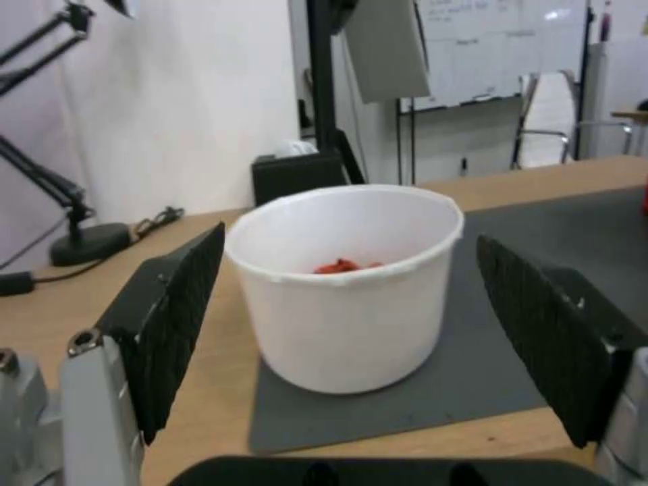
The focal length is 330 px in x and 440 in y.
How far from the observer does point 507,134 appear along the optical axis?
10.453 ft

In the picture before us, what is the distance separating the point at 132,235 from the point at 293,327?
0.628 metres

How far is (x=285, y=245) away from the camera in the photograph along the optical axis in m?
0.399

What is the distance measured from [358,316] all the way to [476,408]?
0.106 metres

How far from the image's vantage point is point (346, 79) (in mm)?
2890

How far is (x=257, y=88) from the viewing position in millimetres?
784

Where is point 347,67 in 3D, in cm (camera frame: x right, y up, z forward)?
(21.4, 114.6, 284.9)

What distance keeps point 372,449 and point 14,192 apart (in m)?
0.961

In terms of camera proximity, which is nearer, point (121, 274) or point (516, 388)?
point (516, 388)

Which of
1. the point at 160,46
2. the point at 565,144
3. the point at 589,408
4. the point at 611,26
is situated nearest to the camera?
the point at 589,408

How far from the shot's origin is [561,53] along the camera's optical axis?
2936 millimetres

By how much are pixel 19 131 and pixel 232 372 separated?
77.7 cm

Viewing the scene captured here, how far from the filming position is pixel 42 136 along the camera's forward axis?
739 mm

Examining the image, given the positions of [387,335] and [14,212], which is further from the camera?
[14,212]

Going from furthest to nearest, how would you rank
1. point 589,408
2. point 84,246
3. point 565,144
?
point 565,144, point 84,246, point 589,408

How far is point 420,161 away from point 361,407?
312.4 centimetres

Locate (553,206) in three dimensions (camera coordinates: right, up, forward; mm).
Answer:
(417, 49, 590)

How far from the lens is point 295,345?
25.8cm

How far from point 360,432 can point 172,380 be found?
18.3cm

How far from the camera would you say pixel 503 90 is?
2919mm

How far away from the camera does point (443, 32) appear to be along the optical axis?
2.762 metres

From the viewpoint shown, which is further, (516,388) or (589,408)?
(516,388)

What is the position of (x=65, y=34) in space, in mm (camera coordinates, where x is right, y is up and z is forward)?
(-580, 351, 730)
